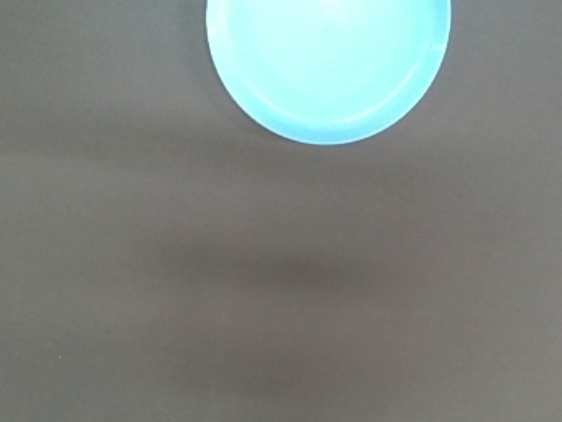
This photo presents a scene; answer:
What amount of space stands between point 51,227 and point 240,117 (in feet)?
0.63

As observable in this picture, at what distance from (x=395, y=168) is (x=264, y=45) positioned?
14.8cm

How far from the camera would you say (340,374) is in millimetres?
583

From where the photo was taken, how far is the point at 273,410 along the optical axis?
593 millimetres

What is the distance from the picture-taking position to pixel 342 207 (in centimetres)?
53.6

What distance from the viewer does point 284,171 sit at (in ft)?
1.73

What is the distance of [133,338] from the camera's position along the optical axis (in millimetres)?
569

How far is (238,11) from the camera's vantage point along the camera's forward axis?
487mm

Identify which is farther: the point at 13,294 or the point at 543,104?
the point at 13,294

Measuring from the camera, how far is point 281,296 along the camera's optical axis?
55.9cm

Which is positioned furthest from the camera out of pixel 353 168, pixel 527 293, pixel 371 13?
pixel 527 293

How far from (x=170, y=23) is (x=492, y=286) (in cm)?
36.0

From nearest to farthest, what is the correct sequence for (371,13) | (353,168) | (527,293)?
(371,13), (353,168), (527,293)

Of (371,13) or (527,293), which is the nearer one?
(371,13)

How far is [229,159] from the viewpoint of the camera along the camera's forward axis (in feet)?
1.72

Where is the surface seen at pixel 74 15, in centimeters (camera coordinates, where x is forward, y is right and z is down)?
(49.0, -16.1, -15.2)

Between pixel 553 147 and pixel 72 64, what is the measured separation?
1.321 ft

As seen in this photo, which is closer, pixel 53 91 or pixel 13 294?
pixel 53 91

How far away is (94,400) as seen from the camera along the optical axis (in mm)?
587

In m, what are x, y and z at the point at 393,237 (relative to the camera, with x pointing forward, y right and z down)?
(0.545, 0.099, 0.024)

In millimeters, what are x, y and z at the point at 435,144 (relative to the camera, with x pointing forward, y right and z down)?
(522, 129, -55)

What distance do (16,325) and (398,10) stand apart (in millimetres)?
431

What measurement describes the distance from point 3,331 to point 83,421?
0.12m
